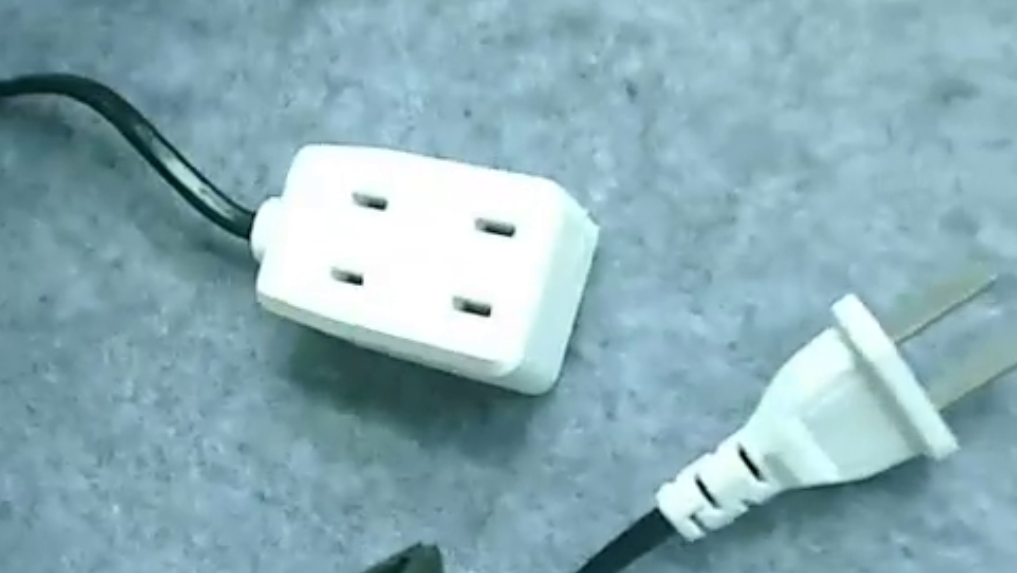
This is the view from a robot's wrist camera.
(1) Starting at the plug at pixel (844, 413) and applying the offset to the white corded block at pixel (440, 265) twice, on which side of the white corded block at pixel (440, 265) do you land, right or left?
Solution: Left
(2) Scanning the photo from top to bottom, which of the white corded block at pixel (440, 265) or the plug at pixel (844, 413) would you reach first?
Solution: The white corded block
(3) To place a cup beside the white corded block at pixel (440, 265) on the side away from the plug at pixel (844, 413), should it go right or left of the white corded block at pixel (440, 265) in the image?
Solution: Left
